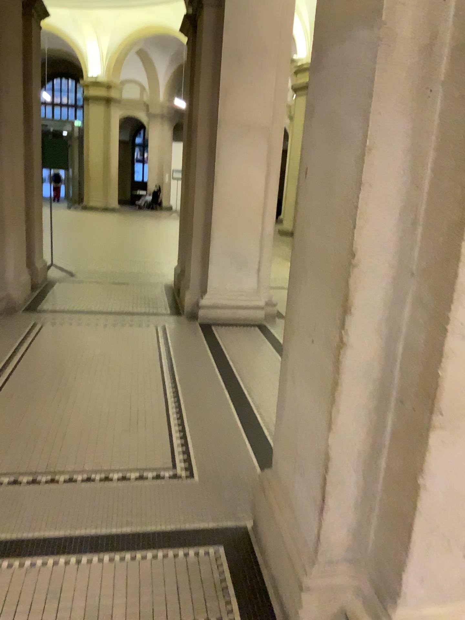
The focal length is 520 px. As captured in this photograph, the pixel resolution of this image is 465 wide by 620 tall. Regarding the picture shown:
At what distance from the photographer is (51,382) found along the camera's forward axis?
11.5 feet

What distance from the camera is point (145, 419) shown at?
3.08 metres

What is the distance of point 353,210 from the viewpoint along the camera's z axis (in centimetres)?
135

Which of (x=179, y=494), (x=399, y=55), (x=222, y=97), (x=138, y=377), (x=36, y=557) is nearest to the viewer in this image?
(x=399, y=55)

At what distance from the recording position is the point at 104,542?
202cm

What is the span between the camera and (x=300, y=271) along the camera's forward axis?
5.78ft

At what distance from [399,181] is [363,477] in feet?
2.83

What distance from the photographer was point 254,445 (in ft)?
9.43

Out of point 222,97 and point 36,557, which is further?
point 222,97

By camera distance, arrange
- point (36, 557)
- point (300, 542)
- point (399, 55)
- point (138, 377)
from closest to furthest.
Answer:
point (399, 55) < point (300, 542) < point (36, 557) < point (138, 377)

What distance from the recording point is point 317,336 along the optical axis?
1.60 metres

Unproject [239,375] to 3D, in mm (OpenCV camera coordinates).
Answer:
(63, 552, 3943)

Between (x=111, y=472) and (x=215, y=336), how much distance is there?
2489 millimetres

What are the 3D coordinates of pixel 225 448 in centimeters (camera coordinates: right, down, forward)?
(-3, 79, 281)

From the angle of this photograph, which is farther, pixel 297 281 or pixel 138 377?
pixel 138 377

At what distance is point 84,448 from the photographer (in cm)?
269

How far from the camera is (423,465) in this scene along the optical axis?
1350mm

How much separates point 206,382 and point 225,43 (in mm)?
3187

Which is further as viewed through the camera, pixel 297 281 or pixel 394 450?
pixel 297 281

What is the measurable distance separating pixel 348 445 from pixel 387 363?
27cm

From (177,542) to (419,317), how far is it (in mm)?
1345

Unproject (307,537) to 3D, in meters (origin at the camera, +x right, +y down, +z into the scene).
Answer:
(0.24, 0.73, 1.60)

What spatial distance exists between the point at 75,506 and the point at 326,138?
5.88ft
